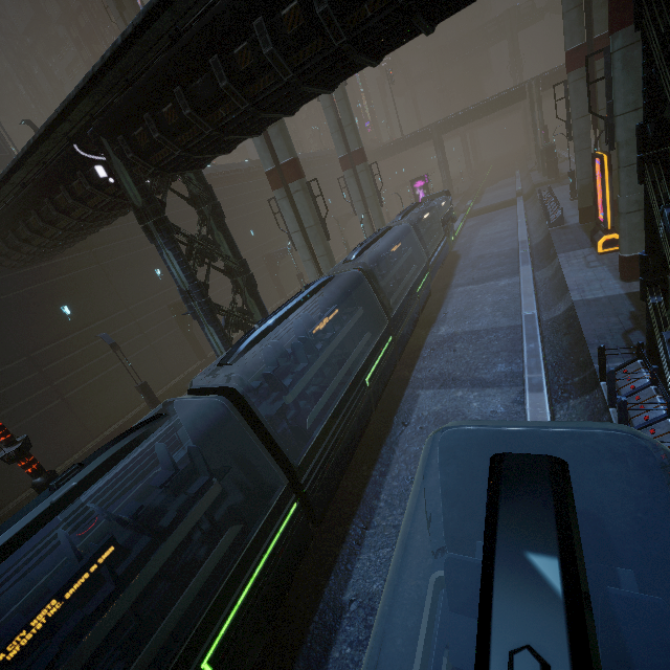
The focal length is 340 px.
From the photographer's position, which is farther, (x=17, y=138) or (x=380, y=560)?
(x=17, y=138)

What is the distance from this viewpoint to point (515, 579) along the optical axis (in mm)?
2051

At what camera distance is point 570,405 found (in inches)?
427

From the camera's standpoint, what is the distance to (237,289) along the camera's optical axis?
47.6 ft

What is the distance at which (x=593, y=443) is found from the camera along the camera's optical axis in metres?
3.30

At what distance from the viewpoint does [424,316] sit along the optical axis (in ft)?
70.7

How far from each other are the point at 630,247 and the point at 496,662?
1744cm

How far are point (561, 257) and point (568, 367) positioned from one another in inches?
404

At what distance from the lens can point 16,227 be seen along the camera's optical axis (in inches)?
575

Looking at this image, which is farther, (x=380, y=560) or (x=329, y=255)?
(x=329, y=255)

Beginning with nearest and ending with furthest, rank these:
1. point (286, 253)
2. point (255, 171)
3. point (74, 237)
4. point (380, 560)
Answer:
point (380, 560), point (74, 237), point (286, 253), point (255, 171)

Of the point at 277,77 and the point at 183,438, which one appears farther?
the point at 183,438

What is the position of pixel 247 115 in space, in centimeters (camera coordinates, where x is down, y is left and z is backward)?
(-555, 221, -848)

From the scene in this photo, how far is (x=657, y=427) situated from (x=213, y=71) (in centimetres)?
1287

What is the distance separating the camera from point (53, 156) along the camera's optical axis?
10.8 metres

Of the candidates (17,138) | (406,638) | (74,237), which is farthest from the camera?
(17,138)

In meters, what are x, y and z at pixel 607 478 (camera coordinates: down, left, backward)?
(1.47, -2.79, -3.43)

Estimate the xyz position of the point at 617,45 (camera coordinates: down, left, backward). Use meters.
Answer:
(-9.86, -9.61, -11.41)

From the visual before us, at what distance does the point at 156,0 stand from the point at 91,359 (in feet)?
64.9

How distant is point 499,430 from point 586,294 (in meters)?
14.8

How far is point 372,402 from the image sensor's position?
12.7m

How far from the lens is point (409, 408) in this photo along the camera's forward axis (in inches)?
548

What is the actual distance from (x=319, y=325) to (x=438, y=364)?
8.03 meters
